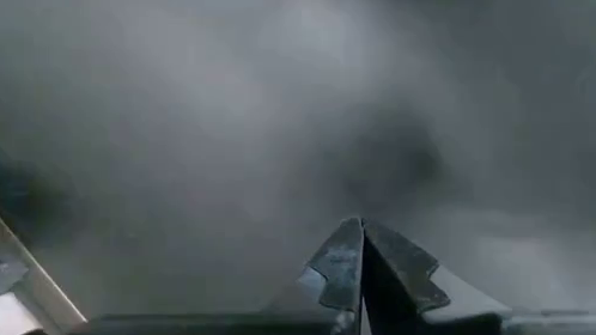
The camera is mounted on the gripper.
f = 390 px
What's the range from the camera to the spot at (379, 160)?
15.7 centimetres.
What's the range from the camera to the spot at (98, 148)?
18.6 centimetres.
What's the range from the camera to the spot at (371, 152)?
15.8 centimetres.
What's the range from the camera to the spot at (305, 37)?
15.8 centimetres.
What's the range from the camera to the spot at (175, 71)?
17.3 centimetres.
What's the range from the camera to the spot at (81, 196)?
19.2 centimetres.
